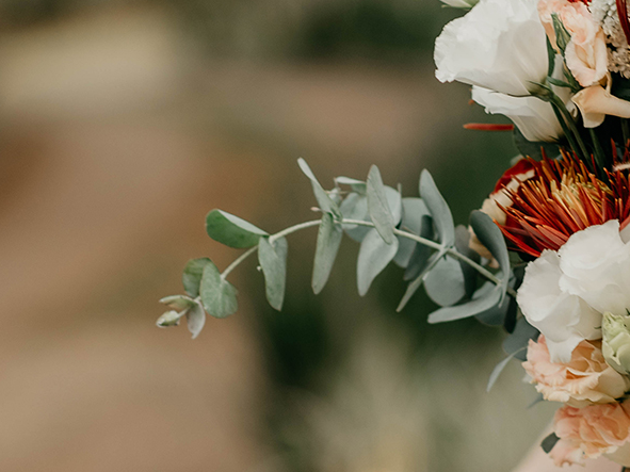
What's the range from the camera to the eucalyptus branch at (x=396, y=233)?
Options: 845 millimeters | 513 millimeters | 1390 millimeters | 312 millimeters
-> 845 millimeters
Length of the straight line joining the eucalyptus branch at (x=396, y=233) and the peach carnation at (x=575, y=374)?
Options: 122 millimeters | 358 millimeters | 209 millimeters
-> 122 millimeters
how far away is the peach carnation at (x=575, y=374) from the camera in this shot
Options: 1332 millimeters | 473 millimeters | 2237 millimeters | 793 millimeters
-> 793 millimeters
Say the depth of the spot at (x=606, y=336).
Options: 436 millimeters | 2406 millimeters | 1362 millimeters | 771 millimeters
-> 771 millimeters
distance from camera to the spot at (x=527, y=60)?
Options: 788 millimeters | 1559 millimeters
-> 788 millimeters
What distance is the spot at (x=582, y=406) from the camera at?
Options: 2017 millimeters | 1279 millimeters | 514 millimeters | 811 millimeters
-> 811 millimeters
How far do you reckon the spot at (x=527, y=60) is from the spot at (x=606, y=336)?
Options: 88 millimeters | 57 millimeters | 134 millimeters
-> 134 millimeters
